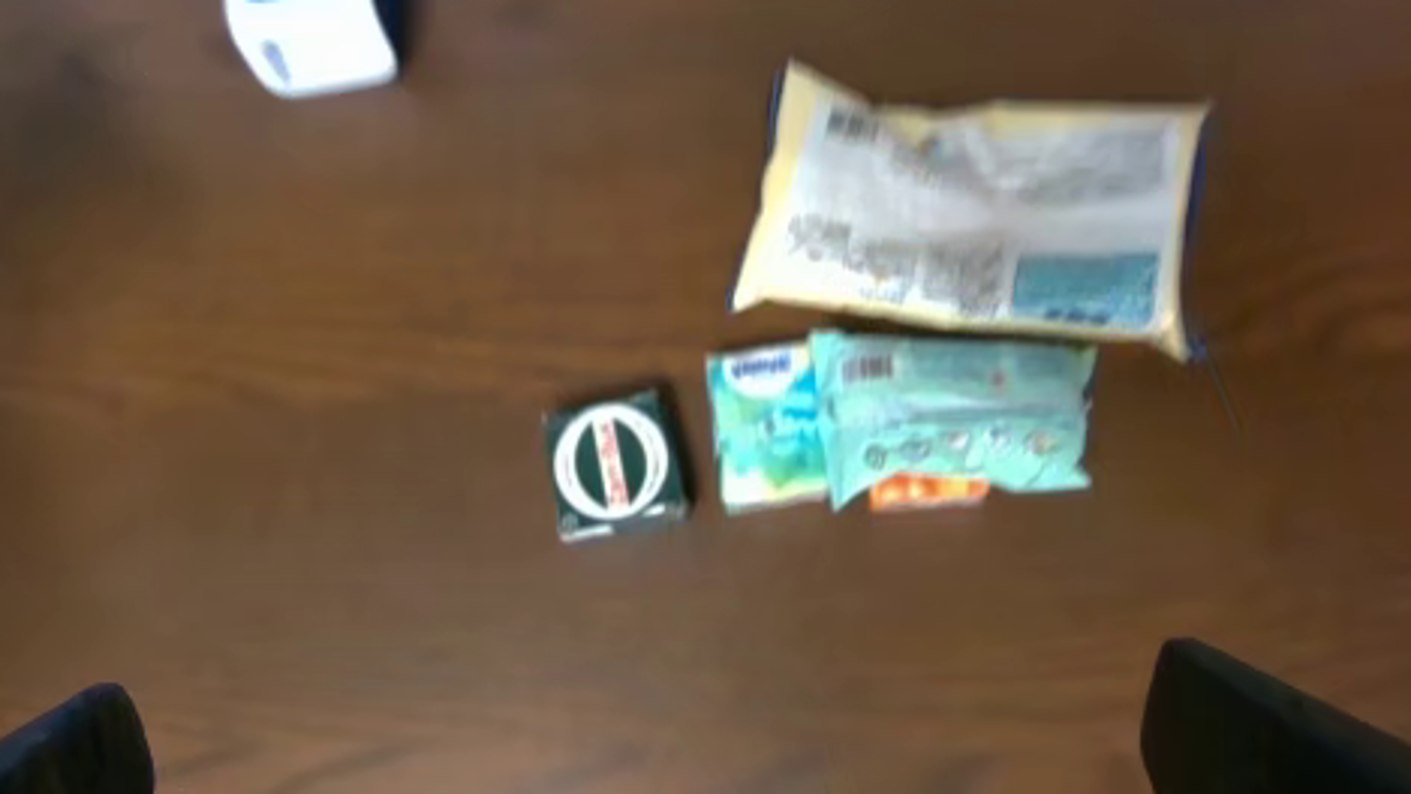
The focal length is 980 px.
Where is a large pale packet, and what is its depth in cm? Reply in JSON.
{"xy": [979, 218], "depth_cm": 47.2}
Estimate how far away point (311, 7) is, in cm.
54.5
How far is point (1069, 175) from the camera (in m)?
0.465
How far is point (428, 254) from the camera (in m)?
0.557
